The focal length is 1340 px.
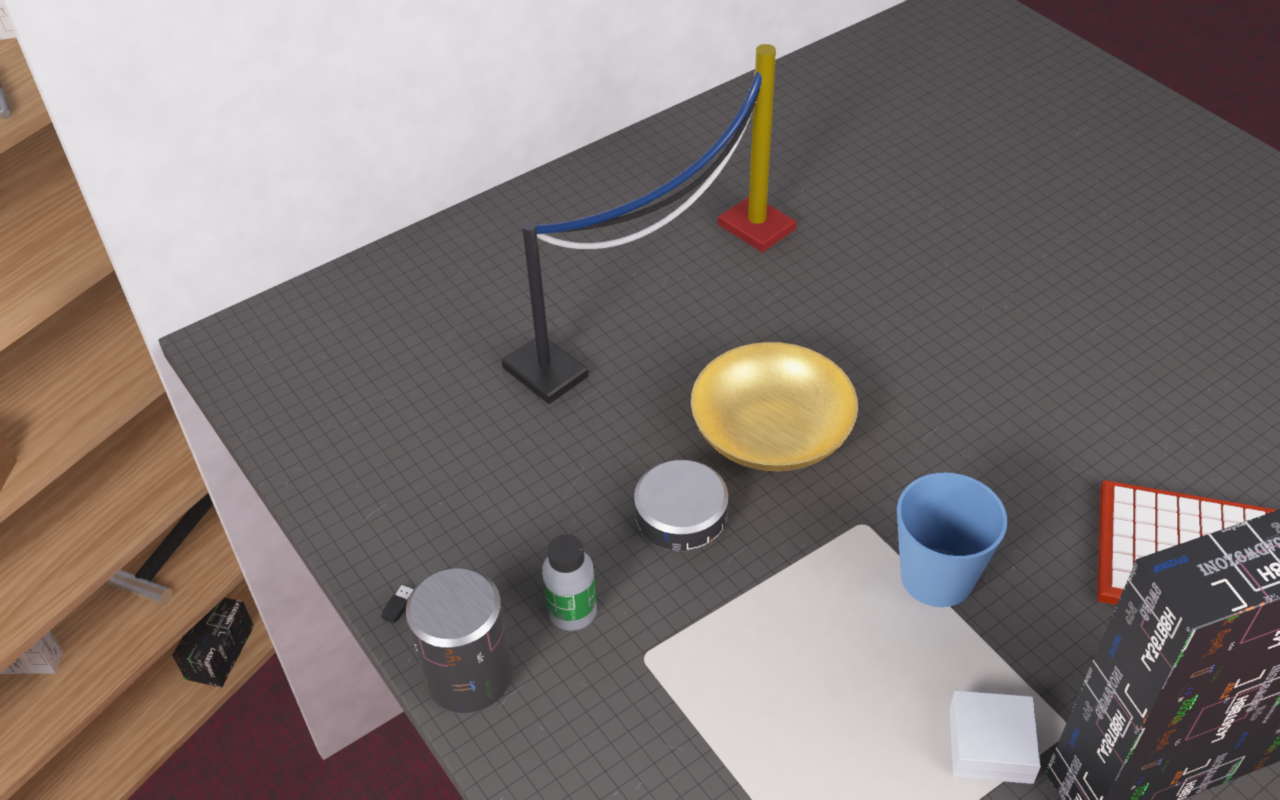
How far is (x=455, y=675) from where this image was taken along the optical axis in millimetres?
1058

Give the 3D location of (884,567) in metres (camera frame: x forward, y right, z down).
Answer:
(1.193, 0.217, 0.149)

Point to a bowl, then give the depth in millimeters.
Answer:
(774, 406), 1321 millimeters

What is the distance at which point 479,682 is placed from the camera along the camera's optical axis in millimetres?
1073

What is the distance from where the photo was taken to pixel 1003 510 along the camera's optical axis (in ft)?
3.674

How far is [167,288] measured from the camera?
4.531ft

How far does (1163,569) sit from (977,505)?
0.316 metres

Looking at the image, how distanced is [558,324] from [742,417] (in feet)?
0.761

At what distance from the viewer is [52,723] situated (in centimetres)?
188.9

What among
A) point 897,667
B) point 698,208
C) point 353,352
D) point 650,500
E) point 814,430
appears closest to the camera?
point 897,667

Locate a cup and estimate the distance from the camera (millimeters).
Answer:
(947,529), 1184 millimeters

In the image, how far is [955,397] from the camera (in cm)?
132.9

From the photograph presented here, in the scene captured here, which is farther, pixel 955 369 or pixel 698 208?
pixel 698 208

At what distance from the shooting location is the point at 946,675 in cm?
111.9

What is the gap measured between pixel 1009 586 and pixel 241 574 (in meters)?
1.288

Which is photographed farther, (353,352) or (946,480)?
(353,352)

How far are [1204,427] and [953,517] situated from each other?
0.306 metres

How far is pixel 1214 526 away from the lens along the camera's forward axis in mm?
1194

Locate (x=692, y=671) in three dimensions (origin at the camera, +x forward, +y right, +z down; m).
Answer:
(1.127, 0.044, 0.228)
